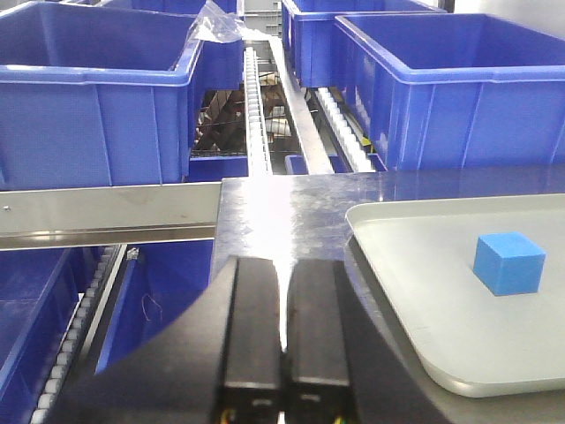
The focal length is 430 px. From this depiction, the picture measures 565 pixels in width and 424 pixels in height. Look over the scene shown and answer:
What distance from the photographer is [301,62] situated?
3.236 feet

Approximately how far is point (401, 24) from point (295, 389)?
1008 mm

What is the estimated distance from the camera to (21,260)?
1044 millimetres

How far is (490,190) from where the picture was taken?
0.550m

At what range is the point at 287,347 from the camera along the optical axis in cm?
8.6

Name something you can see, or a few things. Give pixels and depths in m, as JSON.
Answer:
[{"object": "tray", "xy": [415, 292], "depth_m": 0.352}, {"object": "blue block", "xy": [509, 263], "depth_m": 0.329}]

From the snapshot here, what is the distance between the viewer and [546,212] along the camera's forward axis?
49.0 cm

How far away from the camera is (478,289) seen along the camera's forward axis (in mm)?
352

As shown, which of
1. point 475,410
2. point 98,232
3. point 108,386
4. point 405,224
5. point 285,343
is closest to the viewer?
point 108,386

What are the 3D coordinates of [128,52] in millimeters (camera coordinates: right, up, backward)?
(-297, 290, -907)

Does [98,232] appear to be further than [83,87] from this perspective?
Yes

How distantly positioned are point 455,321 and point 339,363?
27.6 centimetres

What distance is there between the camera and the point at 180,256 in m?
1.126

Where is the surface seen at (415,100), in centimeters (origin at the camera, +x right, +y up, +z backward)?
(19.0, 12.3, -58.1)

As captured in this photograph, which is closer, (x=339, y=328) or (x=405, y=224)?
(x=339, y=328)

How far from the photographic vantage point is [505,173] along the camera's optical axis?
1.972ft

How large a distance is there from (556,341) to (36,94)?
1.847ft

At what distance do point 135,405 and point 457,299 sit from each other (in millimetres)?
329
